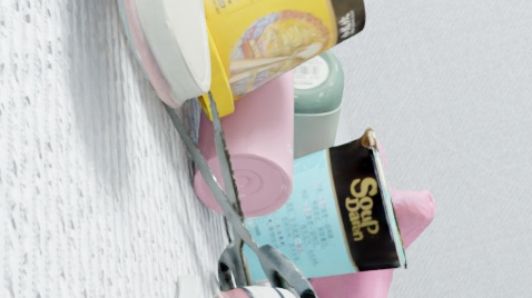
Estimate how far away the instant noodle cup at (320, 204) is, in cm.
76.5
